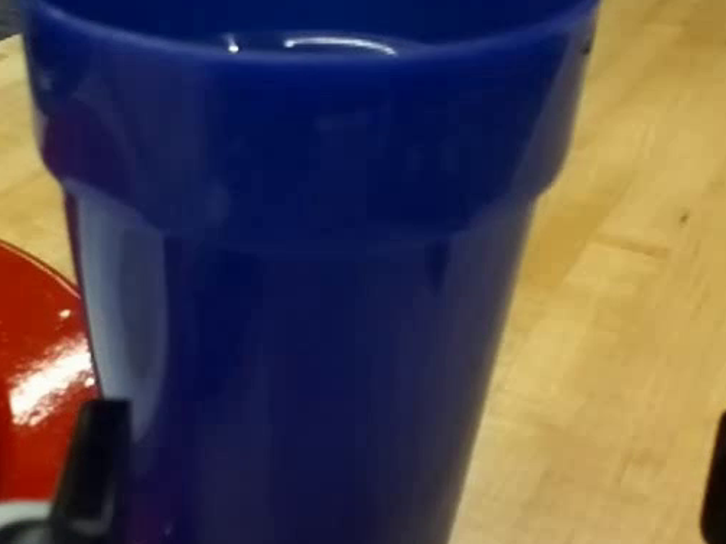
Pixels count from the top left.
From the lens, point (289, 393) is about 16 cm away.
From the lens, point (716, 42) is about 64 cm away.
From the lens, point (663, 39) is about 64 cm away.
